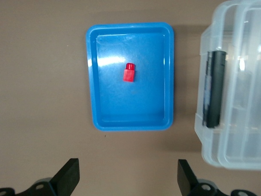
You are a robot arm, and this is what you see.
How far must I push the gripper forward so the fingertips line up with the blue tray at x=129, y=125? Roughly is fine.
40 centimeters
